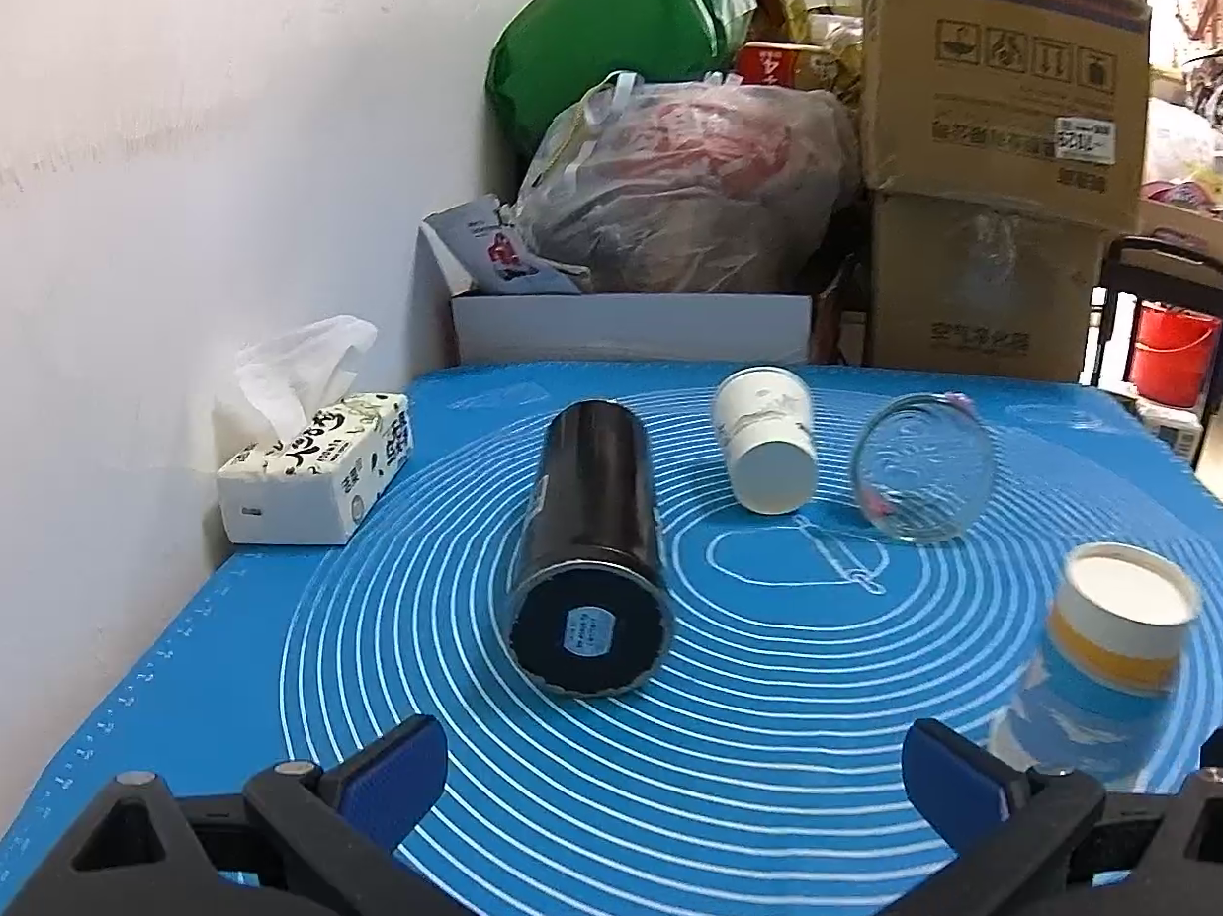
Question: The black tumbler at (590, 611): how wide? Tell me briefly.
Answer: Close to 5.8 cm.

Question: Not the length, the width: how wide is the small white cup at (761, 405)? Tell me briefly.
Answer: The small white cup at (761, 405): about 5.4 cm.

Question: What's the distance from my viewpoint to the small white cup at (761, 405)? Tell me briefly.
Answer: 43.9 cm.

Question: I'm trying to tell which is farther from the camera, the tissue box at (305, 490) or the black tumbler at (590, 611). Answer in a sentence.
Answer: The tissue box is deeper.

